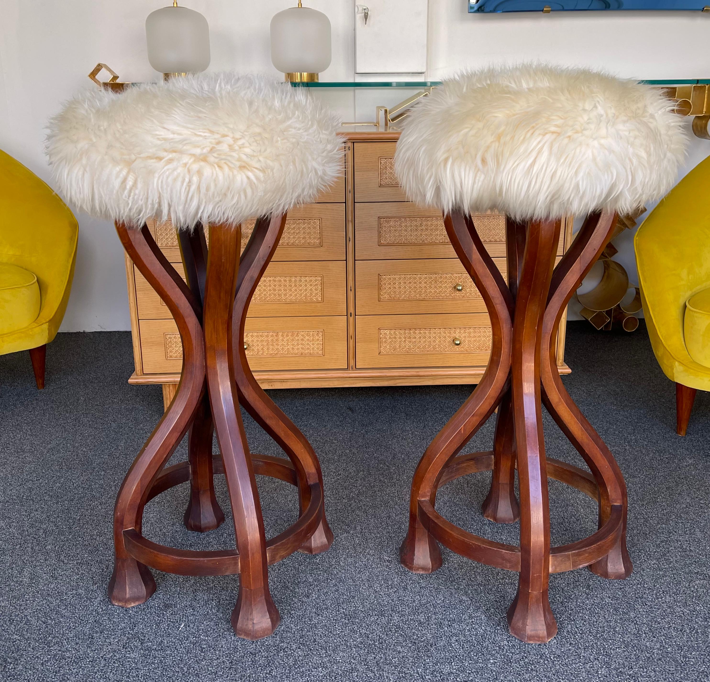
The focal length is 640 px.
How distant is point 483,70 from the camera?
1.11 metres

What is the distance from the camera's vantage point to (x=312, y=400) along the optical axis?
6.91 ft

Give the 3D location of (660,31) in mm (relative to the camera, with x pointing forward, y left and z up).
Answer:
(2512, -1202, 1215)

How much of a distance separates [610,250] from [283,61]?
4.94 feet

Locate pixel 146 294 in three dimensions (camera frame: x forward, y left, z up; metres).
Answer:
(1.81, 0.59, 0.13)

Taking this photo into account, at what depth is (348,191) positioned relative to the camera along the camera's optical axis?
178 centimetres

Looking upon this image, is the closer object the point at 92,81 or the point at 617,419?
the point at 617,419

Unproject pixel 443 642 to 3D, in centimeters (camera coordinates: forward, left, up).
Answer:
(107, -15, -51)

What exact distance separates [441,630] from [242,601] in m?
0.35

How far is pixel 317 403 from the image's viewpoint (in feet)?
6.84

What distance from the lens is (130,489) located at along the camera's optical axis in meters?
1.12

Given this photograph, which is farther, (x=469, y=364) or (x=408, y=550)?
(x=469, y=364)

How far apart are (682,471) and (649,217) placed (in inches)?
29.1

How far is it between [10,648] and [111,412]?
976 millimetres

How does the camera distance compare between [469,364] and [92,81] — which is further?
[92,81]

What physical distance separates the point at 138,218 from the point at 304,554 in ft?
2.45

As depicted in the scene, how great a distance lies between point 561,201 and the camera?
908 mm

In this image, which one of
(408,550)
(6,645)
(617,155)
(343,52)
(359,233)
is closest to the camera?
(617,155)

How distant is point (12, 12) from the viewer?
2418 mm

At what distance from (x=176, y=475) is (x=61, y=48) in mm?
1951

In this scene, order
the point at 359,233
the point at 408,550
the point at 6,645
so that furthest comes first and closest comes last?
1. the point at 359,233
2. the point at 408,550
3. the point at 6,645

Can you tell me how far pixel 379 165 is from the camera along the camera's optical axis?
1.77 m

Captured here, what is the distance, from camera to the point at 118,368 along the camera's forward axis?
7.73 ft
